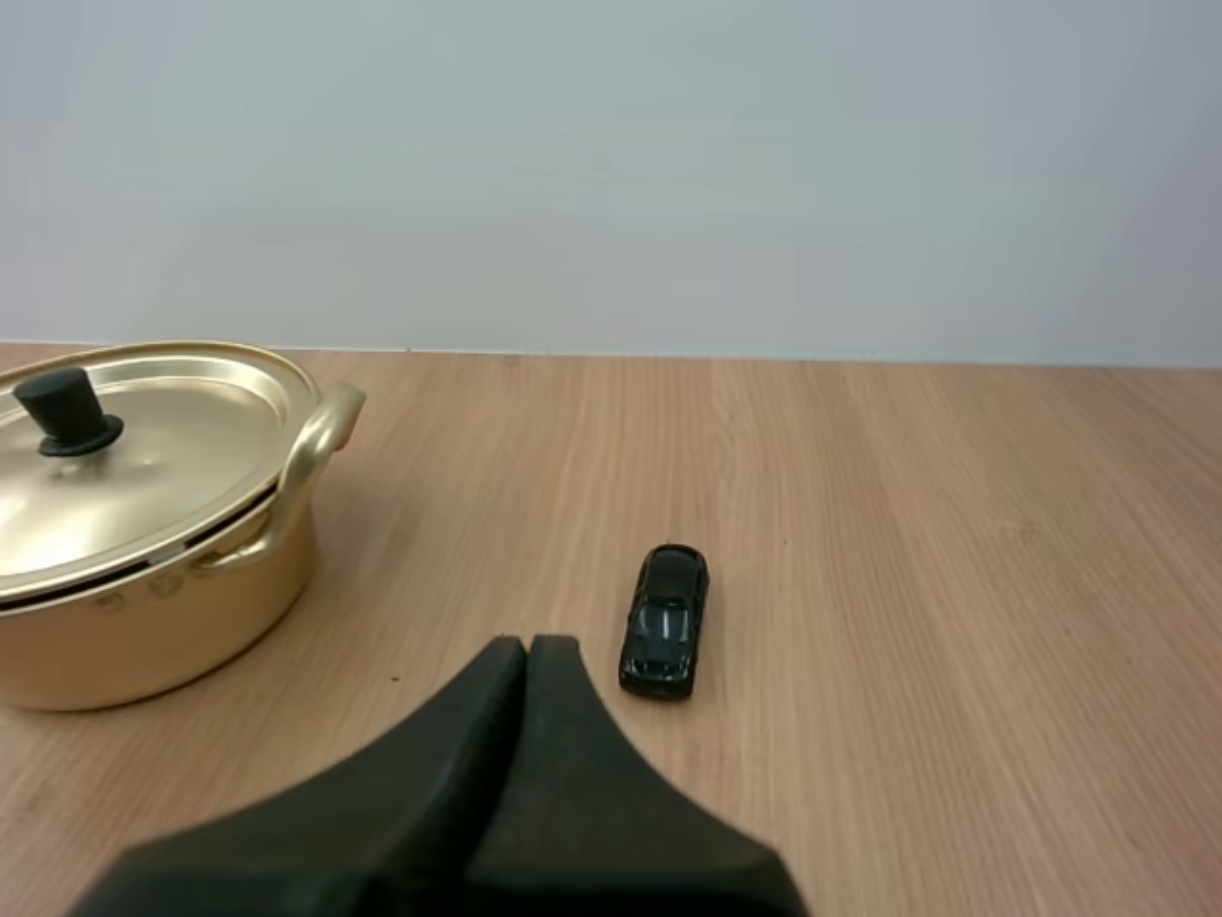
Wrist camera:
Assuming the axes x right, y up, z backward, what is the location of the dark car in millimeters relative to the camera? Answer: (22, -45, -286)
Where in 3D space is the lid, relative to the camera? Use the camera axes x right, y up, z backward and give the answer in millimeters. Answer: (-170, -1, -259)
